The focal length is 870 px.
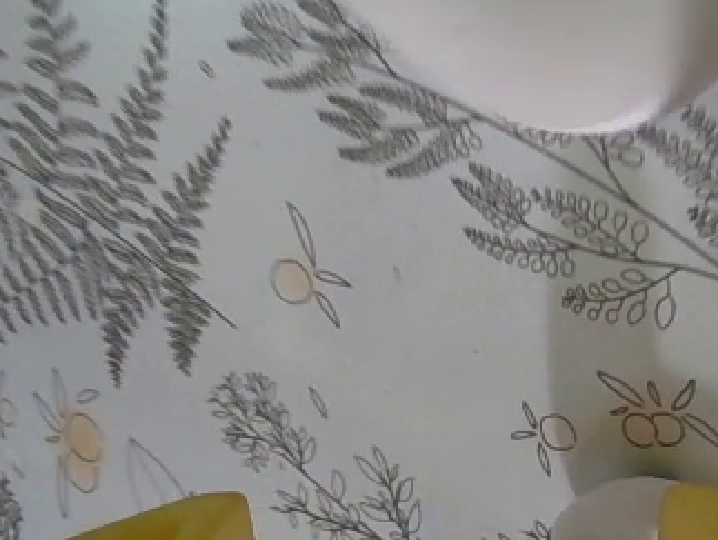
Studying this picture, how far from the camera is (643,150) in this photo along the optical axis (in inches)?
4.60

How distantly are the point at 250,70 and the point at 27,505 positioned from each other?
4.55 inches

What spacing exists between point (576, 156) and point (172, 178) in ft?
0.257

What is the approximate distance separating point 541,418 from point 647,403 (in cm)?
1.7

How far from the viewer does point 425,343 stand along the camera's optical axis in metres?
0.142

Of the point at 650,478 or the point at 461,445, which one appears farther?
the point at 461,445

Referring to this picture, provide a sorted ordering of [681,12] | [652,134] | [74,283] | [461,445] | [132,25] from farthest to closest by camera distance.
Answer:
[74,283], [132,25], [461,445], [652,134], [681,12]

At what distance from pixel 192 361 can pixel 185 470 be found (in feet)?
0.074

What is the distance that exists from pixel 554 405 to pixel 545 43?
0.058 meters

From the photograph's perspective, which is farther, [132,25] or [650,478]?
[132,25]

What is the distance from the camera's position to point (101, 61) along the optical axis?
0.170m

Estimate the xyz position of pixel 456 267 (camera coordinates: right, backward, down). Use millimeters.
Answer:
(15, -136, 0)

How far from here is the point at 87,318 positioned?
0.603ft

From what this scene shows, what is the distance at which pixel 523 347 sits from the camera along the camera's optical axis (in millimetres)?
132

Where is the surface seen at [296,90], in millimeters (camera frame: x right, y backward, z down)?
(-10, -146, -30)

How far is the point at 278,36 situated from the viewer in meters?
0.146

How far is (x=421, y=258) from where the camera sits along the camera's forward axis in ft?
0.456

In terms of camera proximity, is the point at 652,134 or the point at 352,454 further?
the point at 352,454

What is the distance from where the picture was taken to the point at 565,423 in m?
0.131

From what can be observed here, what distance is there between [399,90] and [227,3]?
0.037 metres

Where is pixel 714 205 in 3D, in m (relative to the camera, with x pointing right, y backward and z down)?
(0.048, -0.113, -0.009)

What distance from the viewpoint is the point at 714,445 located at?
0.390ft

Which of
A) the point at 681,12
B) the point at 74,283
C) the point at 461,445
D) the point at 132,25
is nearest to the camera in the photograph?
the point at 681,12
